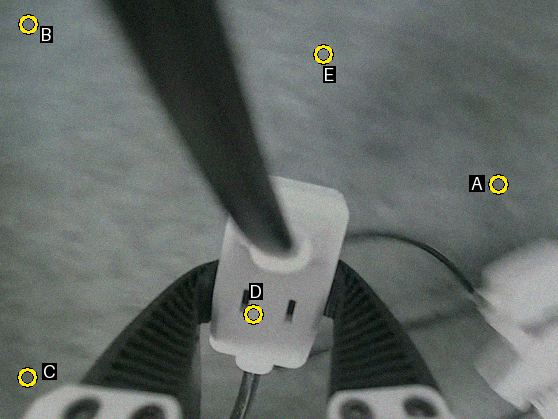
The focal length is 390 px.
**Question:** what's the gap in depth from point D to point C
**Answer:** 132 mm farther.

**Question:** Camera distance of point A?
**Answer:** About 214 mm from the camera.

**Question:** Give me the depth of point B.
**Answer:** The camera is 194 mm from point B.

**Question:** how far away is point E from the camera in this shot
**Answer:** Approximately 197 mm.

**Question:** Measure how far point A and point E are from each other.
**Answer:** ~117 mm

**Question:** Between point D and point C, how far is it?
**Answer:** It comes to 216 mm.

